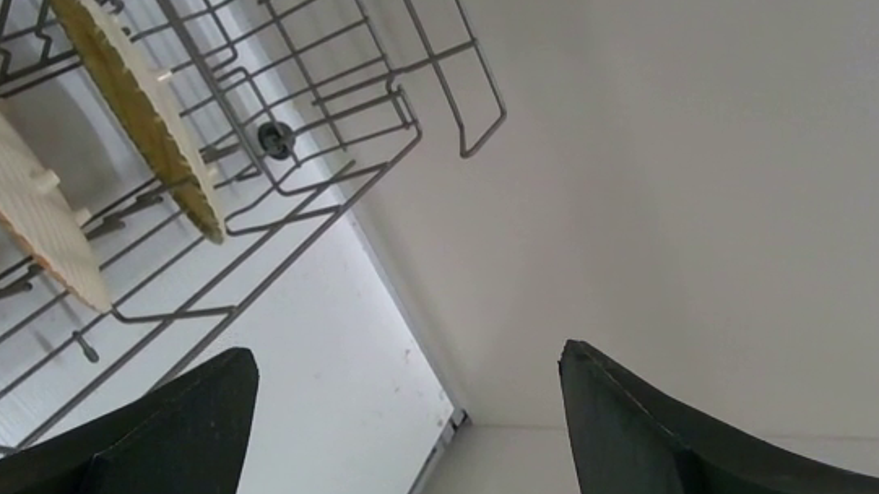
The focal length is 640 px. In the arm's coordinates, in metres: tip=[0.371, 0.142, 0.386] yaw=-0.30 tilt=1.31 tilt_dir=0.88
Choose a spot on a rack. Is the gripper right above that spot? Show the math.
Rack: pixel (397, 44)
Where the gripper would land: left of the image
Error right in the image ≈ 0.239 m
Error up in the image ≈ 0.284 m
Image right, in the arm's axes = (cos(yaw), sin(yaw)) = (cos(-0.30), sin(-0.30)) = (0.955, -0.296)
Image up, in the arm's axes = (-sin(yaw), cos(yaw)) = (0.296, 0.955)
Move = error right × image right + error up × image up = 0.239 × (0.955, -0.296) + 0.284 × (0.296, 0.955) = (0.312, 0.200) m
Target = tip + move = (0.371, 0.142) + (0.312, 0.200) = (0.683, 0.342) m
Distance to move = √(0.312² + 0.200²) = 0.371 m
Lined up (within 0.02 m)? 0.371 ≥ 0.02, so no
